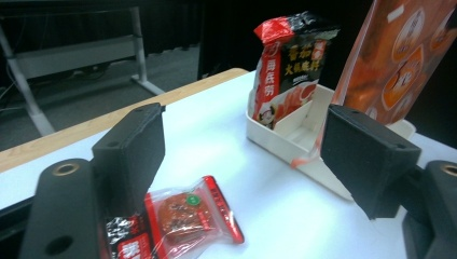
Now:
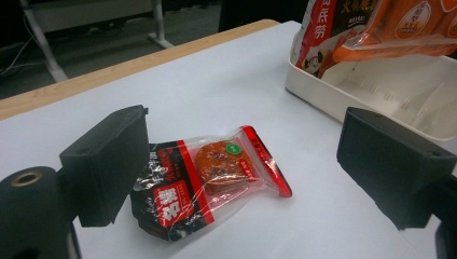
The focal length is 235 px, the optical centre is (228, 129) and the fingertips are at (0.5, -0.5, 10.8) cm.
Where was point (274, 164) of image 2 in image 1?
[230, 212]
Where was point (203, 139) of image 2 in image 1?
[168, 191]
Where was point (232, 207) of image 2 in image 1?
[190, 256]
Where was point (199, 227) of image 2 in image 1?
out of view
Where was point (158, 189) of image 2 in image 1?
[123, 243]
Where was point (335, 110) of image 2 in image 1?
[287, 156]
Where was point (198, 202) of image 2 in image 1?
[158, 254]
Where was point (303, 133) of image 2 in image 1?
[260, 179]
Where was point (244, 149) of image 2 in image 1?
[203, 199]
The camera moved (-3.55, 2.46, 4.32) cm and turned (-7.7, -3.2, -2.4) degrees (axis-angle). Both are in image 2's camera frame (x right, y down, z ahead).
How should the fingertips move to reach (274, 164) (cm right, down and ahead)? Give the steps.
Match in image 1: (230, 212)
Lens distortion: small
With the camera's turn undone = (230, 212) rotated by (7.7, 3.2, 2.4) degrees = (240, 178)
Disparity in x = 240 - 274 = -34 px
Pixels from centre = 240 - 228 = 12 px
Depth = (focal length × move right - pixels from centre × move ahead) / disparity = (235 × (-3.55) - 12 × 4.32) / (-34) = (-834.25 - 51.84) / (-34) = -886.09 / (-34) = 26.1 cm
Right of the camera = (x - centre x) × depth / focal length = (274 - 228) × 26.1 / 235 = 5.1 cm
Down from the camera = (y - centre y) × depth / focal length = (164 - 129) × 26.1 / 235 = 3.9 cm
Offset = (right, down, depth) - fingertips = (5.1, 3.9, 26.1) - (0.5, -0.5, 10.8) = (4.6, 4.4, 15.3) cm
Between the fingers? no
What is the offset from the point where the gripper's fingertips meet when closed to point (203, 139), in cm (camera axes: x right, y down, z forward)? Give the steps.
Match in image 1: (168, 191)
Lens distortion: small
With the camera's turn undone = (168, 191) rotated by (7.7, 3.2, 2.4) degrees = (181, 155)
Disparity in x = 181 - 203 = -22 px
Pixels from centre = 181 - 228 = -47 px
Depth = (focal length × move right - pixels from centre × move ahead) / disparity = (235 × (-3.55) - (-47) × 4.32) / (-22) = (-834.25 - (-203.04)) / (-22) = -631.21 / (-22) = 28.7 cm
Right of the camera = (x - centre x) × depth / focal length = (203 - 228) × 28.7 / 235 = -3.1 cm
Down from the camera = (y - centre y) × depth / focal length = (139 - 129) × 28.7 / 235 = 1.2 cm
Offset = (right, down, depth) - fingertips = (-3.1, 1.2, 28.7) - (0.5, -0.5, 10.8) = (-3.6, 1.7, 17.9) cm
Between the fingers? no
